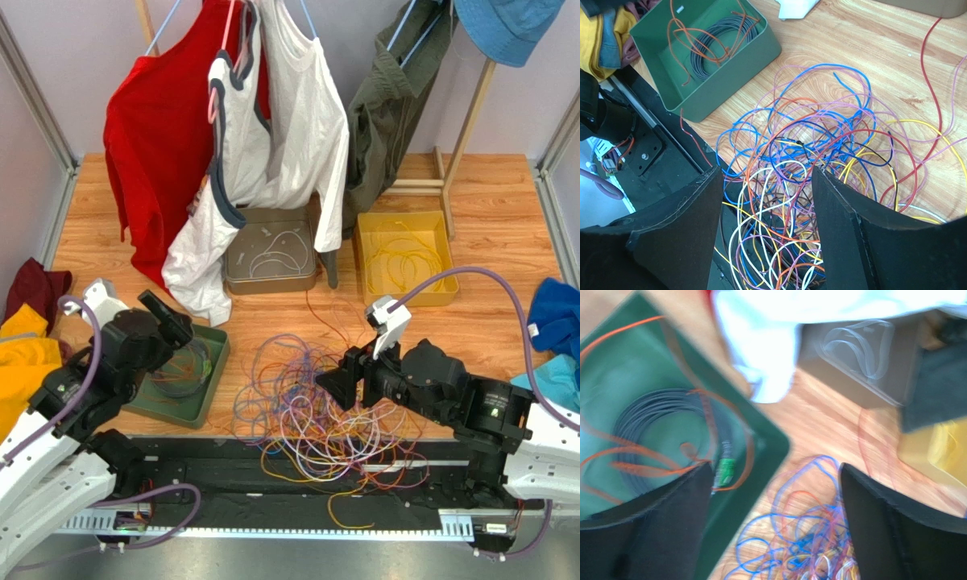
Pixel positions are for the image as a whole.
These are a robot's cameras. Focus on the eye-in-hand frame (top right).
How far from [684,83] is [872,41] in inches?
11.87

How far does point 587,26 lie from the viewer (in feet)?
1.434

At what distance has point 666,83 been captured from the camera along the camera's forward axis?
432 millimetres

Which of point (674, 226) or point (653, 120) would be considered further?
point (653, 120)

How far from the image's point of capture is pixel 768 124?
1.180ft

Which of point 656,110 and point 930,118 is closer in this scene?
point 930,118

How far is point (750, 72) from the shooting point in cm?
37.9

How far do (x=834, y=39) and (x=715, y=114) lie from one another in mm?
203

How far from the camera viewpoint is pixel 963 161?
265 millimetres

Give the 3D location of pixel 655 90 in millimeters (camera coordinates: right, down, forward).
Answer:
(-213, -99, 464)

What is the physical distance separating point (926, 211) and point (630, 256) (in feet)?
0.929

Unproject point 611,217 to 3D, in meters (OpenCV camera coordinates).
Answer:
(-0.270, 0.121, 0.423)

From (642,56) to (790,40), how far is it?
255 mm

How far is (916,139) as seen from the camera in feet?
0.936

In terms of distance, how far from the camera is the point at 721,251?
334mm

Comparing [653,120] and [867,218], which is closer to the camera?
[867,218]

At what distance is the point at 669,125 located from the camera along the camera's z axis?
0.436m
